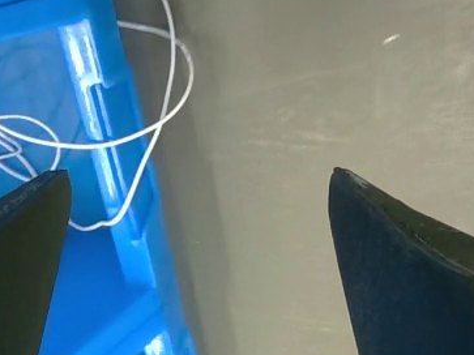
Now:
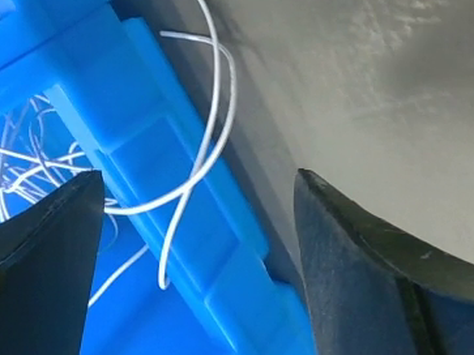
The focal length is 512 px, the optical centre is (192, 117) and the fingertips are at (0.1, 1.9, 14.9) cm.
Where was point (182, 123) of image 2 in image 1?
[134, 88]
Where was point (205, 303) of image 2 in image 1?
[142, 243]
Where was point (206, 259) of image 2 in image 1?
[140, 204]
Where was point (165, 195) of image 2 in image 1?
[130, 135]
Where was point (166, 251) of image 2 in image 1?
[132, 189]
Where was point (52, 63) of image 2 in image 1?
[83, 3]
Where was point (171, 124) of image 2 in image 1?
[130, 86]
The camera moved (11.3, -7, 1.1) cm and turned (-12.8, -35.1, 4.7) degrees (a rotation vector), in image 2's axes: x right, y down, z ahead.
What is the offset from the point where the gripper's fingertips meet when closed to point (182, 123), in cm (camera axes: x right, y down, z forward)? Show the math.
Same point in image 1: (134, 88)
Lens distortion: small
Corrected for the turn = (134, 88) rotated by (12.8, 35.1, -4.7) degrees = (469, -55)
Parallax in x = 469 - 182 = 287 px
Pixels from centre = 469 - 192 = 277 px
Depth = (focal length · move right - pixels from centre · move ahead) / parallax = (512 · 11.3 - 277 · 1.1) / 287 = (5785.6 - 304.7) / 287 = 5480.9 / 287 = 19.1 cm
Right of the camera = (x - centre x) · depth / focal length = (182 - 192) · 19.1 / 512 = -0.4 cm
Down from the camera = (y - centre y) · depth / focal length = (123 - 117) · 19.1 / 512 = 0.2 cm
Offset = (right, down, depth) - fingertips = (-0.4, 0.2, 19.1) - (0.1, 1.9, 14.9) = (-0.5, -1.7, 4.2) cm
If I closed now, would that point be between the fingertips? no
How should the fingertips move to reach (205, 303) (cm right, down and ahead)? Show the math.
Same point in image 1: (142, 243)
Lens distortion: small
Corrected for the turn = (142, 243) rotated by (12.8, 35.1, -4.7) degrees = (487, 122)
Parallax in x = 487 - 205 = 282 px
Pixels from centre = 487 - 192 = 295 px
Depth = (focal length · move right - pixels from centre · move ahead) / parallax = (512 · 11.3 - 295 · 1.1) / 282 = (5785.6 - 324.5) / 282 = 5461.1 / 282 = 19.4 cm
Right of the camera = (x - centre x) · depth / focal length = (205 - 192) · 19.4 / 512 = 0.5 cm
Down from the camera = (y - centre y) · depth / focal length = (303 - 117) · 19.4 / 512 = 7.0 cm
Offset = (right, down, depth) - fingertips = (0.5, 7.0, 19.4) - (0.1, 1.9, 14.9) = (0.4, 5.1, 4.5) cm
If I closed now, would that point be between the fingertips? no
